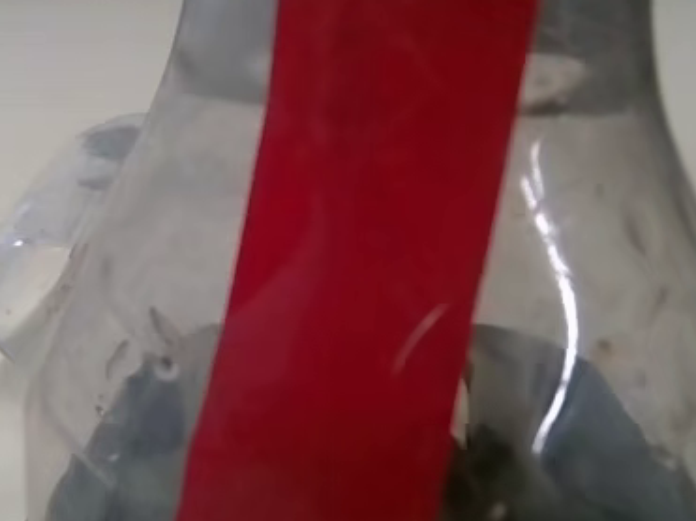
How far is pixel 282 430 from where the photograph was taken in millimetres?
82

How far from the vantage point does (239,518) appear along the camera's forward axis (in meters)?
0.065

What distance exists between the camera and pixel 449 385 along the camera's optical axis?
9.8cm

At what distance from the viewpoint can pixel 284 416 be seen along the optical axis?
8.5 cm

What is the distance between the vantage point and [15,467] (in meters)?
0.206

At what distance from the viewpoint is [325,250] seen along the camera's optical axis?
0.390 ft

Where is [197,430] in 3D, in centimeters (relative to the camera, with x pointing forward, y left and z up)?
(8.5, 1.8, -2.0)

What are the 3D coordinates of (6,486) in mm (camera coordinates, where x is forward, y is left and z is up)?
(201, 97, -65)

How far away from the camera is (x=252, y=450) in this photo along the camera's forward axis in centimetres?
7.8

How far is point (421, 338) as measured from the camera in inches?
4.24

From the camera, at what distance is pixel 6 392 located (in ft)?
0.755

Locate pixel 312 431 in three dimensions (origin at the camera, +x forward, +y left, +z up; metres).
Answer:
(0.082, 0.004, -0.019)
